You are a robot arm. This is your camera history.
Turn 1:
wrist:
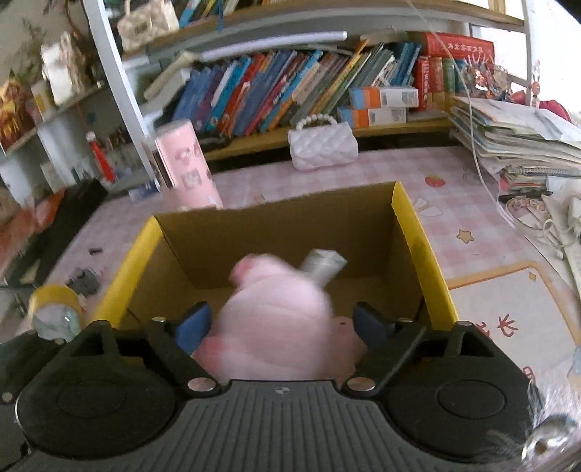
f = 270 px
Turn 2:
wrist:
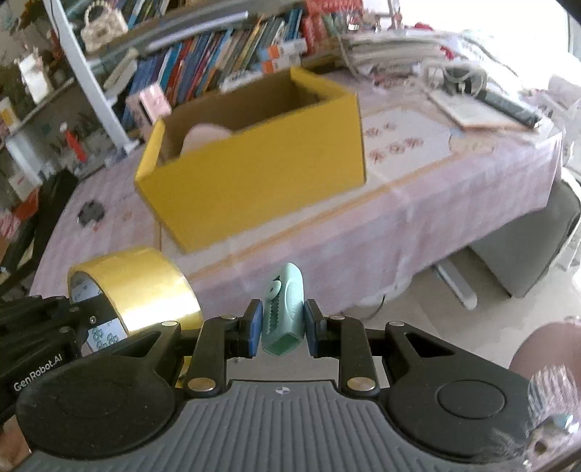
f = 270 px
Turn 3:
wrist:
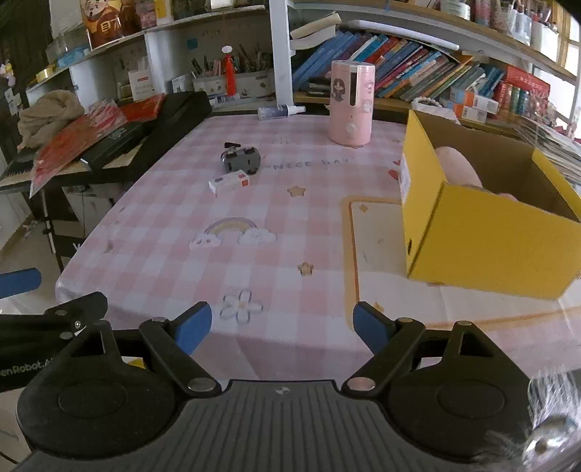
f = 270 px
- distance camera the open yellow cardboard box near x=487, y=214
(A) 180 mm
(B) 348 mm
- (A) 180 mm
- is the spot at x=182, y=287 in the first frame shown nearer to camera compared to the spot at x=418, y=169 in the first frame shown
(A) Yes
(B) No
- (A) Yes
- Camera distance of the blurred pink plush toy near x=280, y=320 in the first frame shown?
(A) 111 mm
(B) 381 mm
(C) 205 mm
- (A) 111 mm
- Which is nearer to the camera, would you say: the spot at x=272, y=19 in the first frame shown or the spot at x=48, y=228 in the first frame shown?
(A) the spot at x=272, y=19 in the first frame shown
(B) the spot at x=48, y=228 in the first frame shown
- (A) the spot at x=272, y=19 in the first frame shown
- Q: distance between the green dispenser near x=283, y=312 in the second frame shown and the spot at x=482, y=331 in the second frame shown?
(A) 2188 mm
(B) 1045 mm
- (B) 1045 mm
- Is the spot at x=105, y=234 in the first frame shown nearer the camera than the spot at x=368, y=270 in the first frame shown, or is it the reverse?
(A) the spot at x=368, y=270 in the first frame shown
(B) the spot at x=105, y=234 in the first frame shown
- (A) the spot at x=368, y=270 in the first frame shown
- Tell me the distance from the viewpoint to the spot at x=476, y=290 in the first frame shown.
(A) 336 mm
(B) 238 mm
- (B) 238 mm
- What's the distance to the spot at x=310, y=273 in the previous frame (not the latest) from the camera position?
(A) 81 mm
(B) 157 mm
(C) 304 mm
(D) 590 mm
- (C) 304 mm
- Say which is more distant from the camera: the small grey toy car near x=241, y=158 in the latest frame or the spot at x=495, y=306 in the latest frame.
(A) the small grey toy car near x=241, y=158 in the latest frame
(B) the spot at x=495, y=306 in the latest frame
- (A) the small grey toy car near x=241, y=158 in the latest frame
